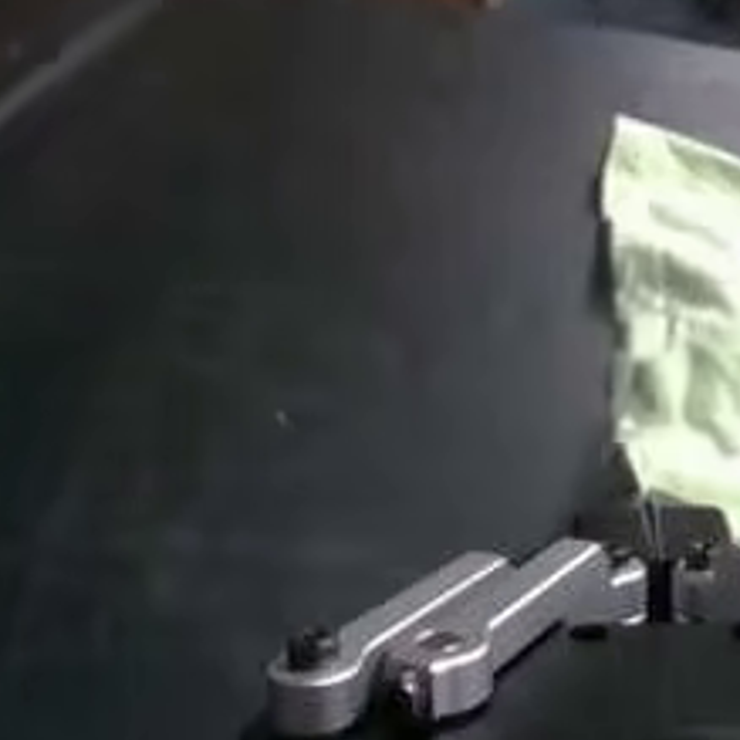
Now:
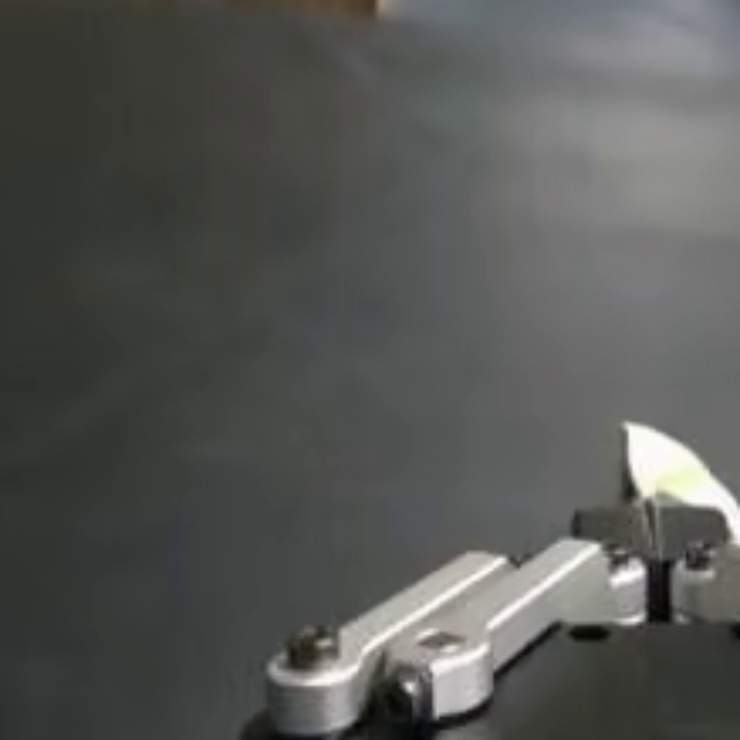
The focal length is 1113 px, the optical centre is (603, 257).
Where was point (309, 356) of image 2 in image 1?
[455, 145]
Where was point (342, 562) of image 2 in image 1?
[475, 220]
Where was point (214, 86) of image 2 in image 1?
[393, 31]
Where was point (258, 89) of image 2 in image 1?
[420, 36]
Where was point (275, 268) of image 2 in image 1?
[434, 110]
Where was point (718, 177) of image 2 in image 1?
[719, 104]
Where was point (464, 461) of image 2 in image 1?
[546, 194]
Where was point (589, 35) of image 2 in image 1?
hidden
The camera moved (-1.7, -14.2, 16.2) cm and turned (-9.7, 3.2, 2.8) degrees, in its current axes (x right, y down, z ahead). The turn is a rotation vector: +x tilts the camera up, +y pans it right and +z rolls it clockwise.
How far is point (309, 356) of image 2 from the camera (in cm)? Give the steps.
Same point in image 1: (455, 145)
Lens distortion: small
Without the rotation = (455, 145) rotated by (9.7, -3.2, -2.8) degrees = (375, -43)
Parallax in y = -43 - 356 = -399 px
Pixels from centre = -43 - 257 = -300 px
Depth = (focal length * move down - pixels from centre * move ahead) / parallax = (1113 * (-14.2) - (-300) * 16.2) / (-399) = (-15804.6 - (-4860)) / (-399) = -10944.6 / (-399) = 27.4 cm
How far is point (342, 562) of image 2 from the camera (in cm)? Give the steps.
Same point in image 1: (475, 220)
Lens distortion: small
Without the rotation = (475, 220) rotated by (9.7, -3.2, -2.8) degrees = (402, 35)
Parallax in y = 35 - 562 = -527 px
Pixels from centre = 35 - 257 = -222 px
Depth = (focal length * move down - pixels from centre * move ahead) / parallax = (1113 * (-14.2) - (-222) * 16.2) / (-527) = (-15804.6 - (-3596.4)) / (-527) = -12208.2 / (-527) = 23.2 cm
